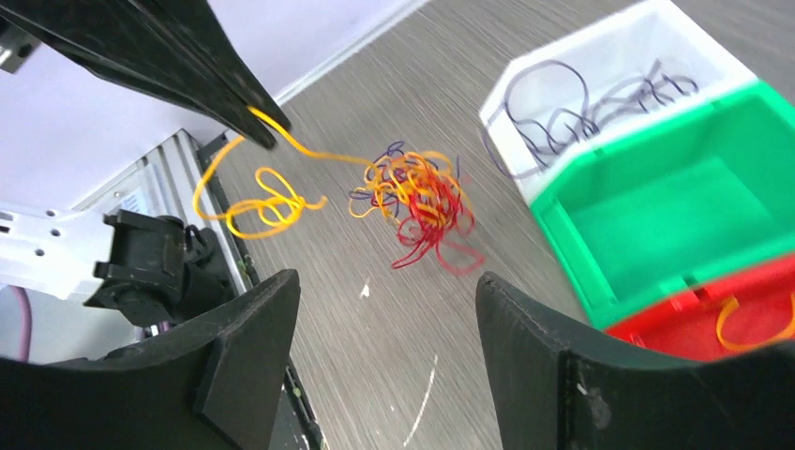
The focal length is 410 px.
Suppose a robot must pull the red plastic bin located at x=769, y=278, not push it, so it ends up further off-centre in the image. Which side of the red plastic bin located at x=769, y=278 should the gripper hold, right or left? Right.
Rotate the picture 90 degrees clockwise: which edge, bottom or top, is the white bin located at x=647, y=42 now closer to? Bottom.
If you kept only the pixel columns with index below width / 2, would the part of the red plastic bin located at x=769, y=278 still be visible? No.
